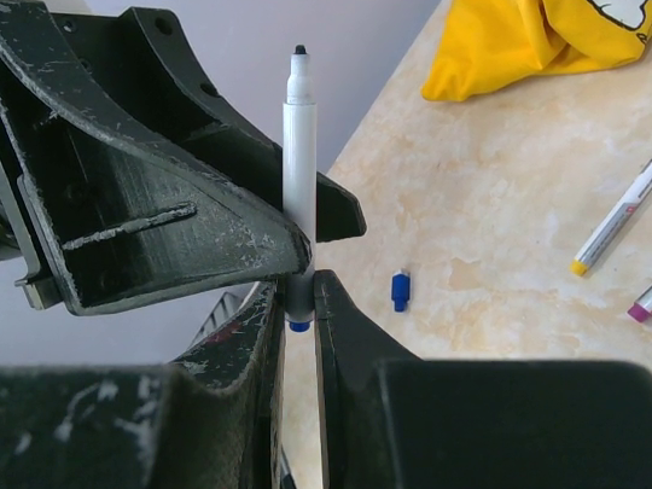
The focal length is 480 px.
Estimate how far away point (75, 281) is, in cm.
14.5
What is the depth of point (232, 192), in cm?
12.6
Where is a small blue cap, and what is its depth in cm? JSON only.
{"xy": [400, 291], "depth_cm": 41.8}
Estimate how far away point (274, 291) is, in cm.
12.7
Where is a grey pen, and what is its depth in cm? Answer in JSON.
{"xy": [300, 156], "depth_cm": 12.6}
